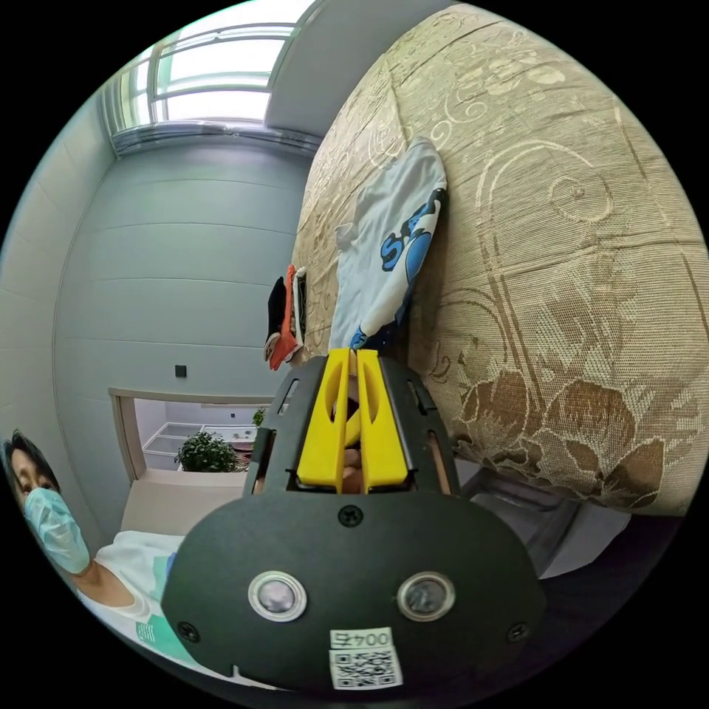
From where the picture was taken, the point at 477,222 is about 26 centimetres away.
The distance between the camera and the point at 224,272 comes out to 196 centimetres.
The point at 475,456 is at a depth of 27 centimetres.
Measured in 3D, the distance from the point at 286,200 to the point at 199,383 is 254 centimetres.
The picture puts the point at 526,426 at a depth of 20 centimetres.
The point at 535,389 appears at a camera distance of 19 centimetres.
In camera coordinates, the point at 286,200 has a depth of 216 centimetres.
